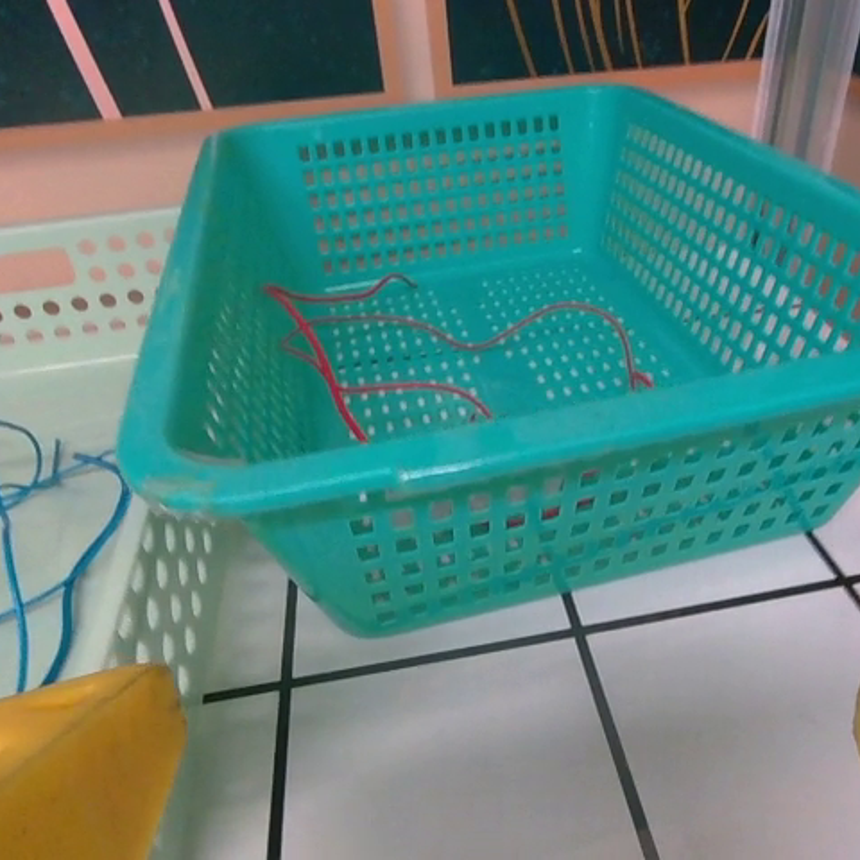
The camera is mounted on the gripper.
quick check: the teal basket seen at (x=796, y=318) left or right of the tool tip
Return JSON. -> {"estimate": "right"}
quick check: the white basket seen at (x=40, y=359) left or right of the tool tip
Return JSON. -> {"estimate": "left"}
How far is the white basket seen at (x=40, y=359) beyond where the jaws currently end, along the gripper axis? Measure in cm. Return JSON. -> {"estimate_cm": 30.4}
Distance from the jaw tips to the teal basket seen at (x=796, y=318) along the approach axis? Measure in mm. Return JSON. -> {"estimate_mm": 219}
